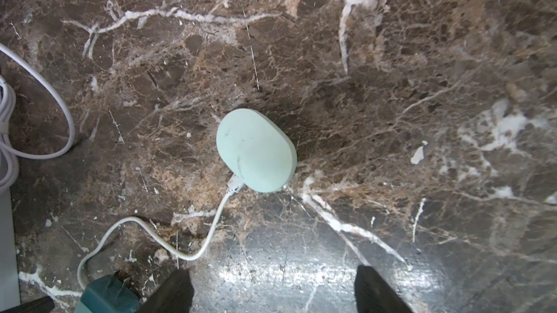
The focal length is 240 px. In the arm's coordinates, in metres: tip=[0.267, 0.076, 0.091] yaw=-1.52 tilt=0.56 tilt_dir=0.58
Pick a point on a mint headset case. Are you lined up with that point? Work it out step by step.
Mint headset case: at (256, 149)
Going straight down, the gripper lands at: (308, 220)
Gap right in the picture ≈ -0.031 m
Gap up in the picture ≈ 0.048 m
Picture right, in the arm's axes = (cos(yaw), sin(yaw)) = (cos(-1.52), sin(-1.52)) = (0.051, -0.999)
Picture up, in the arm's axes = (-sin(yaw), cos(yaw)) = (0.999, 0.051)
Move = gap right × picture right + gap up × picture up = -0.031 × (0.051, -0.999) + 0.048 × (0.999, 0.051) = (0.046, 0.033) m
New position = tip + move = (0.267, 0.076) + (0.046, 0.033) = (0.313, 0.109) m
Distance to move = √(0.046² + 0.033²) = 0.057 m
Lined up (within 0.02 m)? 0.057 ≥ 0.02, so no
